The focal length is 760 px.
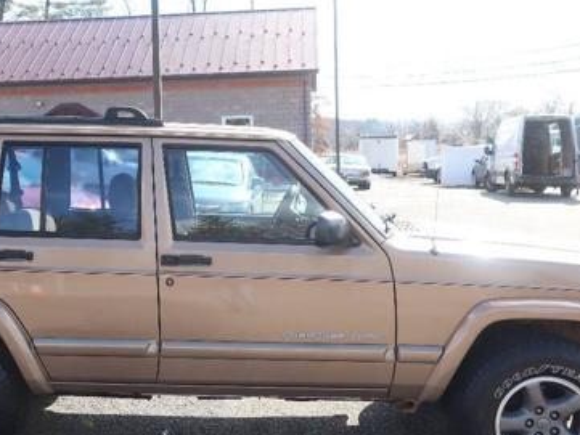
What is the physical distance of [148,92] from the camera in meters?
22.7

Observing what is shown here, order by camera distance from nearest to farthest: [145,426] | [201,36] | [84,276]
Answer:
[84,276]
[145,426]
[201,36]

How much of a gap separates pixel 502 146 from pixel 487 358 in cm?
2603

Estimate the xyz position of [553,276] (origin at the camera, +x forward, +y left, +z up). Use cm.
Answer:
(372, -122, -28)

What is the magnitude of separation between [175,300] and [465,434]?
59.1 inches

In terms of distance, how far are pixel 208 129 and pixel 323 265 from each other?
900mm

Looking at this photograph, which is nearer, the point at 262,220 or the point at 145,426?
the point at 262,220

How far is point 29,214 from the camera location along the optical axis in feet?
11.9

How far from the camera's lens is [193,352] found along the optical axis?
3.58 meters

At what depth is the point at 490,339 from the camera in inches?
152

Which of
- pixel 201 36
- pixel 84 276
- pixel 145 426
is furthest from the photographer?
pixel 201 36

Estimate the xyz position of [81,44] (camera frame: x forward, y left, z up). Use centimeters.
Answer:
(2373, 671, 559)

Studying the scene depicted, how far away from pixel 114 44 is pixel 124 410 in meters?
20.5

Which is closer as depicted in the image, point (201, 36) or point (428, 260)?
point (428, 260)

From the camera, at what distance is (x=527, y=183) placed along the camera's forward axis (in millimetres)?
26526

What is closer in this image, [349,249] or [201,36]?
[349,249]

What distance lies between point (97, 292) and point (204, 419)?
4.92 ft

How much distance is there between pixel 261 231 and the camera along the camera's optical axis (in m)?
3.68

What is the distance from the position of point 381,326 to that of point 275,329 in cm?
50

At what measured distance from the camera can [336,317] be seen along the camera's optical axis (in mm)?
3616

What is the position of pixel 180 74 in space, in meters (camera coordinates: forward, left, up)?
(22.00, 3.21, 4.21)

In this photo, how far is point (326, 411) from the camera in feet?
16.1

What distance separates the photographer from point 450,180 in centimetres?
4324
